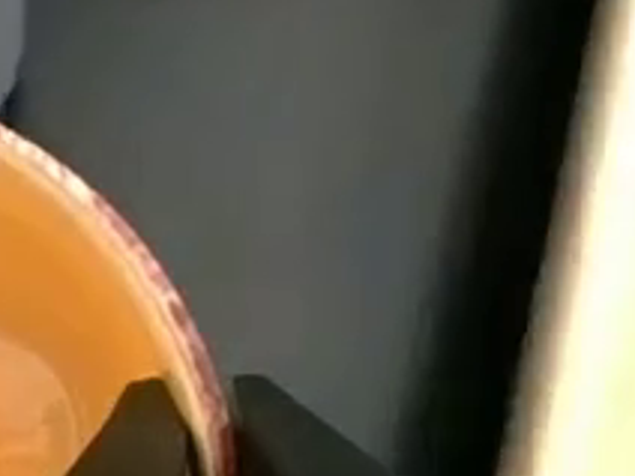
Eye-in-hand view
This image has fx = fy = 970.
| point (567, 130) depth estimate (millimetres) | 267 |
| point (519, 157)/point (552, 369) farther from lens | point (519, 157) |
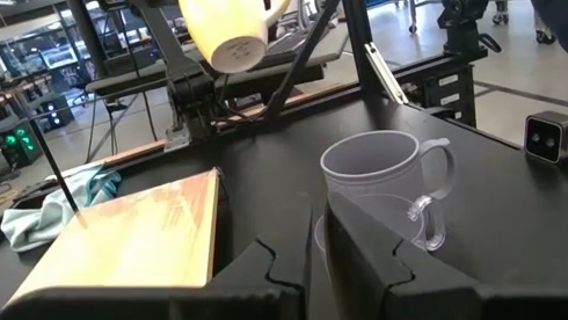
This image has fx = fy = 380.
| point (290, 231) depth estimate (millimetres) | 80 |
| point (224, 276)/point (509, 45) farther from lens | point (509, 45) |
